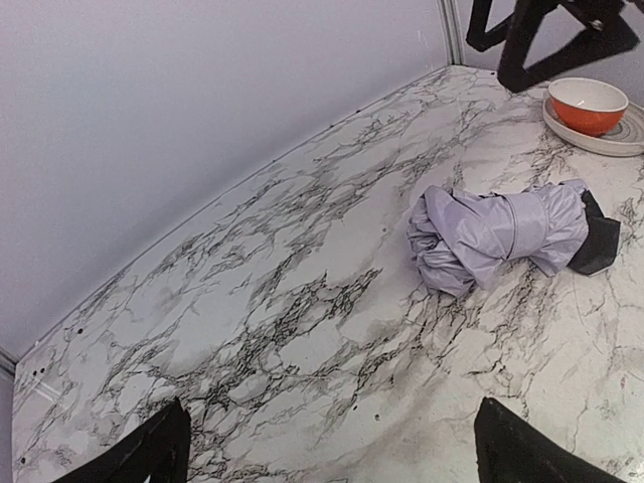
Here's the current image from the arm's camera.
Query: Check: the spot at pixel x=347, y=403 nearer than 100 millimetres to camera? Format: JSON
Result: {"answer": false}
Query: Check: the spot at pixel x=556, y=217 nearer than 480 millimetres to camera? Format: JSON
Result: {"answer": true}
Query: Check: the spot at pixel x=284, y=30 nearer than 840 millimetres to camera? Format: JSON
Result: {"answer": true}
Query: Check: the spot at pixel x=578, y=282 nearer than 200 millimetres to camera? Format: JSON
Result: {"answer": false}
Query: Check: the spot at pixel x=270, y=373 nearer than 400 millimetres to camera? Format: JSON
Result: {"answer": true}
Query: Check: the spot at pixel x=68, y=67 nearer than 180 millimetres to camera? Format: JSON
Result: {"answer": false}
